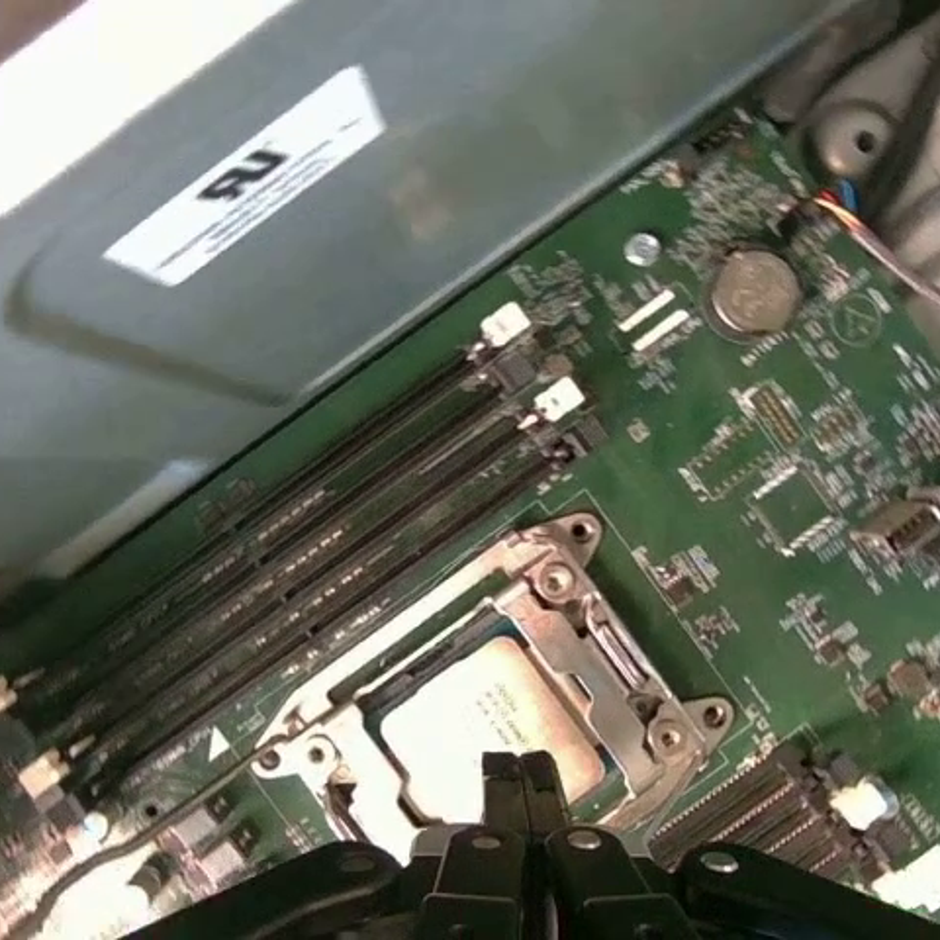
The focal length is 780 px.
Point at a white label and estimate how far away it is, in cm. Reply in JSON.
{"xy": [206, 220], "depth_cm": 8.1}
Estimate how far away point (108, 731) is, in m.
0.185
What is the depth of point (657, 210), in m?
0.187
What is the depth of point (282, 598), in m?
0.183
